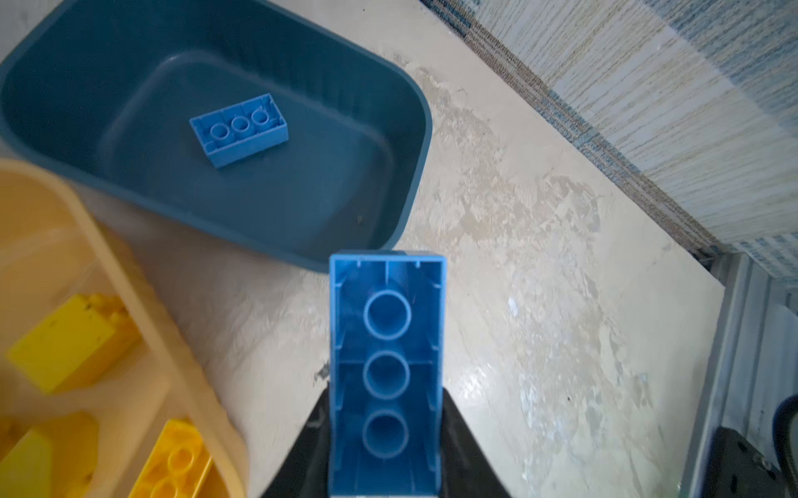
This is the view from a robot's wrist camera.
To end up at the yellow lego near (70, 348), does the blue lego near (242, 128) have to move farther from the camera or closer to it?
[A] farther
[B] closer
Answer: B
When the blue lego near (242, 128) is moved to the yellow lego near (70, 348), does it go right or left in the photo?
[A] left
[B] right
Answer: A
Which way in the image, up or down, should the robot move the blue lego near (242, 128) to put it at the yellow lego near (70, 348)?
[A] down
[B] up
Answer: A
